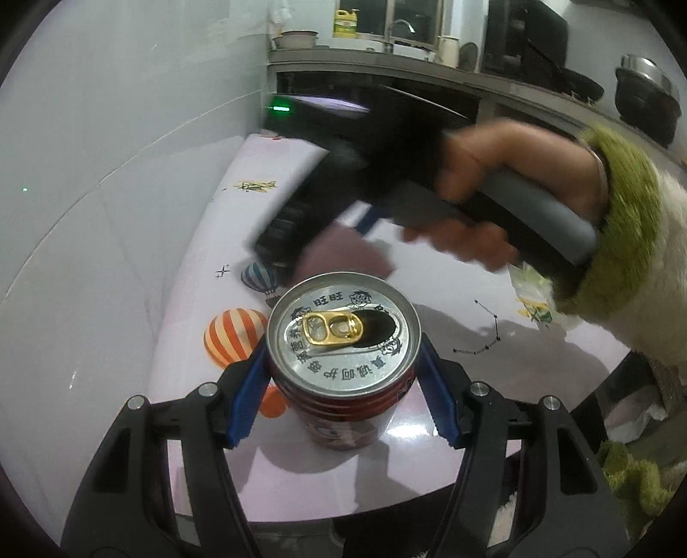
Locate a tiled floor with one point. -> not in this picture
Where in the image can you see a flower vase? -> can't see any flower vase
